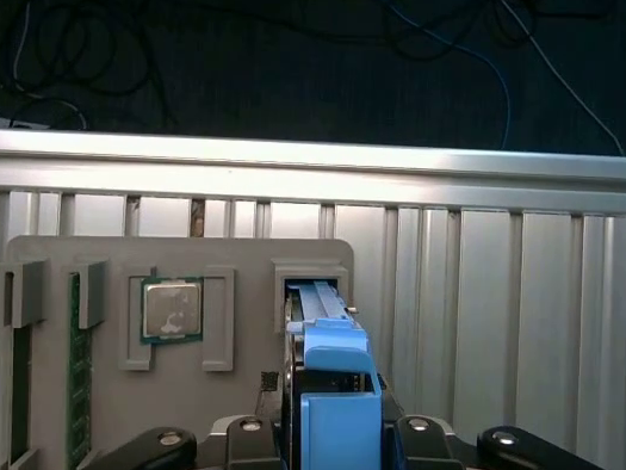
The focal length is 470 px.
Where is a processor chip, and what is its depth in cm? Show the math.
Location: (171, 300)
Edge pixels: (171, 279), (171, 341)
Size in the image = 341 - 279 = 62 px
Real size: about 3.6 cm
Distance = focal length * real size / size in the image = 470 * 3.6 / 62 = 27.3 cm
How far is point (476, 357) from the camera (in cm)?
29.4
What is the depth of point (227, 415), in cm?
27.8
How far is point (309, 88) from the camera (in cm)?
113.4
